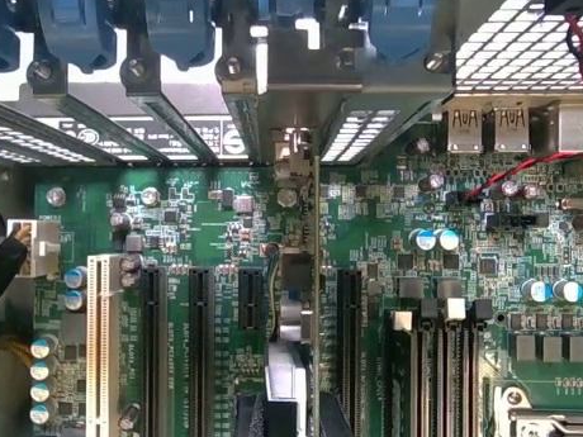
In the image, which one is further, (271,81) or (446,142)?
(446,142)

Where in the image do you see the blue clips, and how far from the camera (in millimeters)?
(71,20), 88 millimeters

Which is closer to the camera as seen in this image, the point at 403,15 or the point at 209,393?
the point at 403,15

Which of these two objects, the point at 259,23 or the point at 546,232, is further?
the point at 546,232

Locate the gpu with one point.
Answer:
[298, 329]

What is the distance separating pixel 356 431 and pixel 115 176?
0.148 metres

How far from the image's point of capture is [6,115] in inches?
4.73

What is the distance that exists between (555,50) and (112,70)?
0.114m

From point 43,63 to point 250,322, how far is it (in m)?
0.134

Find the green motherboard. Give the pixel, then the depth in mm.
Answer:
[198,215], 212 mm

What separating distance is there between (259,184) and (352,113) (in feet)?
0.320

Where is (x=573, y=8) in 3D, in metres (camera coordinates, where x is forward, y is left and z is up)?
(0.085, -0.046, 0.034)

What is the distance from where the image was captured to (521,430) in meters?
0.208

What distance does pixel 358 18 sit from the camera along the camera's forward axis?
0.330 ft

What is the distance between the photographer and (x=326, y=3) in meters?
0.100

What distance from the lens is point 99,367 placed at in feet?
0.648

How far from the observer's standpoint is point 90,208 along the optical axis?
0.210 m

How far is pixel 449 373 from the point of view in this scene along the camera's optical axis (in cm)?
20.9

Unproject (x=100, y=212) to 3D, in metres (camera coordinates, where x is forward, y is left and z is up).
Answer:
(0.210, 0.083, 0.003)

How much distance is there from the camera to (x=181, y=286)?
21.1 centimetres
